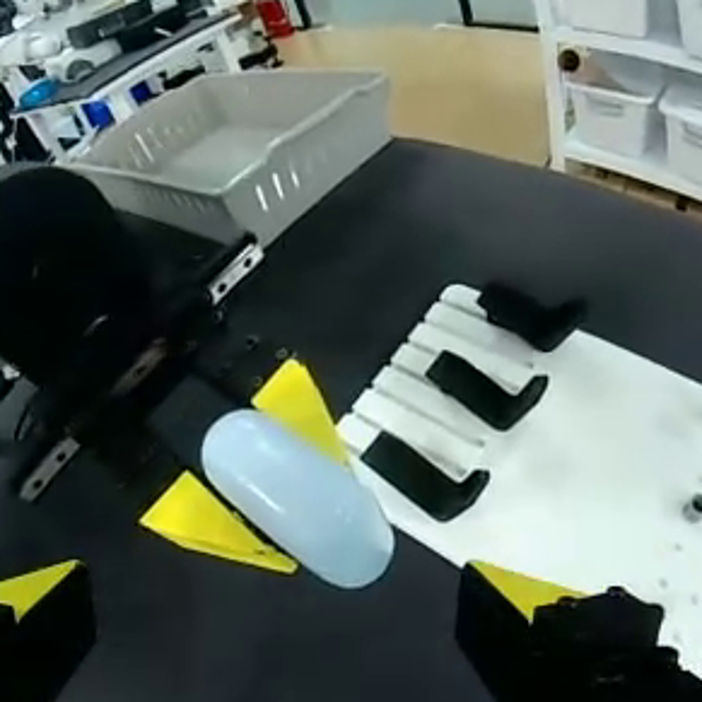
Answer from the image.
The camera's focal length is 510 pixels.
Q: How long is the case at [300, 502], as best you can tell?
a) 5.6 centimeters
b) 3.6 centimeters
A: a
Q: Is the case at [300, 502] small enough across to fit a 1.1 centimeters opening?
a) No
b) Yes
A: a
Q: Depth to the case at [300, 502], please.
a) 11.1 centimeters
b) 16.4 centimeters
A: a
